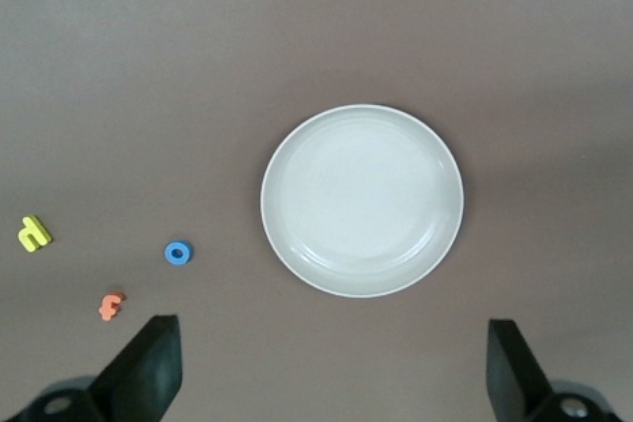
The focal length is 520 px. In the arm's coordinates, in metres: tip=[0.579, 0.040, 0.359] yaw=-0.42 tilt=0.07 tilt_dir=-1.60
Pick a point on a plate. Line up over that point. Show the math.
Plate: pixel (362, 186)
Going straight down, the gripper lands at: (348, 135)
Gap right in the picture ≈ 0.013 m
Gap up in the picture ≈ -0.053 m
Picture right, in the arm's axes = (cos(yaw), sin(yaw)) = (cos(-0.42), sin(-0.42)) = (0.913, -0.408)
Picture up, in the arm's axes = (-sin(yaw), cos(yaw)) = (0.408, 0.913)
Move = gap right × picture right + gap up × picture up = 0.013 × (0.913, -0.408) + (-0.053) × (0.408, 0.913) = (-0.010, -0.054) m
Target = tip + move = (0.579, 0.040) + (-0.010, -0.054) = (0.569, -0.014) m
Distance to move = √((-0.010)² + (-0.054)²) = 0.055 m
Lined up already (within 0.02 m)? 0.055 ≥ 0.02, so no
